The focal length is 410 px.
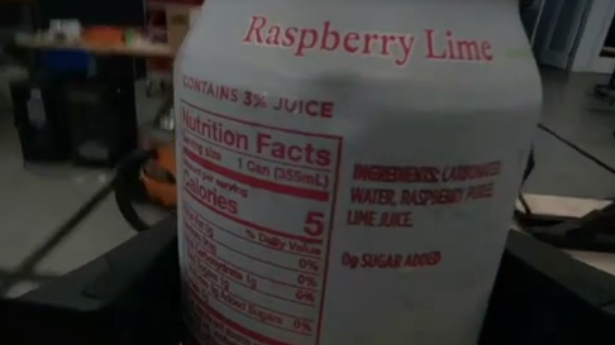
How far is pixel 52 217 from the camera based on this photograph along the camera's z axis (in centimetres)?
200.5

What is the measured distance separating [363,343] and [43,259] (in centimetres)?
204.6

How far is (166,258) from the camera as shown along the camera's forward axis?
76 millimetres

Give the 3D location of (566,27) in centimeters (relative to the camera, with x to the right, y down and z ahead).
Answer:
(328.6, -185.2, 519.9)

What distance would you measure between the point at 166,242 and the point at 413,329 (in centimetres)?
4.7

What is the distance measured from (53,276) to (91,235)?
0.302 metres

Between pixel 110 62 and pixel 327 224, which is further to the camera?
pixel 110 62

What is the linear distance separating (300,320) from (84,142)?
9.329ft

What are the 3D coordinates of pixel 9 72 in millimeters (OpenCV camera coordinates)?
(-2565, -859, 3380)

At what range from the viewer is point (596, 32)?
16.418ft

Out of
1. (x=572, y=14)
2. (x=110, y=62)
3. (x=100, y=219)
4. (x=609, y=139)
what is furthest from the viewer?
(x=572, y=14)

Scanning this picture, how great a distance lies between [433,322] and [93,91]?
2674 mm

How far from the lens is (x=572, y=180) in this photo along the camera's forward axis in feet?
9.489

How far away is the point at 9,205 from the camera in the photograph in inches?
81.33

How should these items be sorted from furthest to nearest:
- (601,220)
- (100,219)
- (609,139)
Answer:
(609,139), (100,219), (601,220)

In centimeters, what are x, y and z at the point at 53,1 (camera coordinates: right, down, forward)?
(-211.7, -142.4, 327.1)

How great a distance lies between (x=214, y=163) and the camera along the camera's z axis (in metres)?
0.061

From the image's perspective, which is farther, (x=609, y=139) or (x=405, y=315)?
(x=609, y=139)

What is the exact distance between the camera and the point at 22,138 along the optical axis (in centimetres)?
245.9

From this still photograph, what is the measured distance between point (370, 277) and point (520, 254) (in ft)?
0.121

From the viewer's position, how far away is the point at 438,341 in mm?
68

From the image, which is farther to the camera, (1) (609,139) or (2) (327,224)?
(1) (609,139)

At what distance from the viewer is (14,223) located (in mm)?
1936
